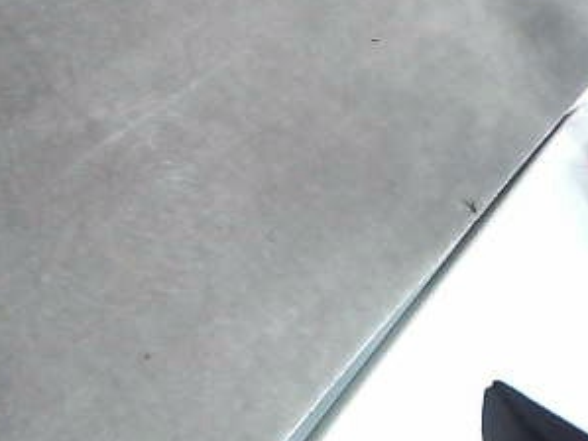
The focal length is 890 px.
* **the spot at pixel x=390, y=323 z-depth:** 17in.
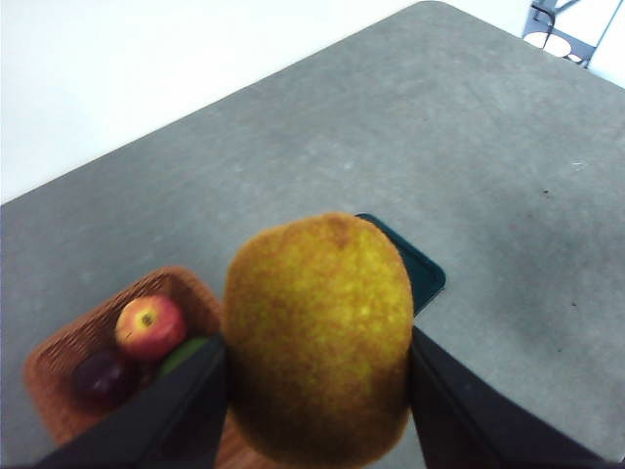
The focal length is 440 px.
* **the dark purple fruit at x=104, y=377 z-depth:** 17in.
